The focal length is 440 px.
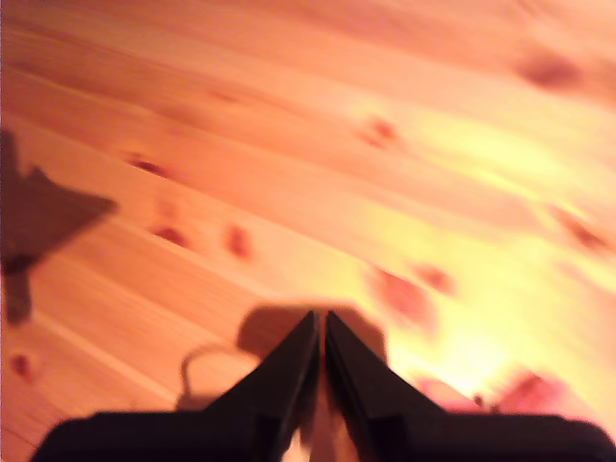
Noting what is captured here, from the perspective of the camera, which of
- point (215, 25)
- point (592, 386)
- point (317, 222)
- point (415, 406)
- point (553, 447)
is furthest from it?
point (215, 25)

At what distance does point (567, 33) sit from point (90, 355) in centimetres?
45.8

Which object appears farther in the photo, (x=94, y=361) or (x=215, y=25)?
(x=215, y=25)

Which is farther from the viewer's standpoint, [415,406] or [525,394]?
[525,394]

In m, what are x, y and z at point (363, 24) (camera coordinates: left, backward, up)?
(-0.045, -0.401, 0.189)

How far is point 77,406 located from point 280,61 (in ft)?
1.066

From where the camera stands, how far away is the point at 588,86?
0.345 m

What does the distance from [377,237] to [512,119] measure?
0.143 meters

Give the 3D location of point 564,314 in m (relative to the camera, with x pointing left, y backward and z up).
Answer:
(-0.164, -0.289, -0.055)

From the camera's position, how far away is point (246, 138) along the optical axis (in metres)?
0.376

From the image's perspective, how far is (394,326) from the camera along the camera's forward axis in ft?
0.991

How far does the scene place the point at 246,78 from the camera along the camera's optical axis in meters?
0.399

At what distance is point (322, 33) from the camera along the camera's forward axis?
405 mm

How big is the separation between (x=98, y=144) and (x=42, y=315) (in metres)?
0.155

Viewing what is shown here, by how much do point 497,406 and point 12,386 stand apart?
343mm

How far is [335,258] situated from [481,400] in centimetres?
13.4

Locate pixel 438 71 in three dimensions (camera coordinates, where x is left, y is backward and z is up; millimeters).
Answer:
(-105, -371, 135)

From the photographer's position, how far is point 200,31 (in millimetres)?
429

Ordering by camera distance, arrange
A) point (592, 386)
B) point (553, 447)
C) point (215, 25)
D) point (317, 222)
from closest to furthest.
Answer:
1. point (553, 447)
2. point (592, 386)
3. point (317, 222)
4. point (215, 25)

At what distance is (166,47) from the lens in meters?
0.428

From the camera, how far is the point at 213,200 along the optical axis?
0.359m

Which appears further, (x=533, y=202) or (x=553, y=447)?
(x=533, y=202)

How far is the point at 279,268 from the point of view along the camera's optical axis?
1.082 feet
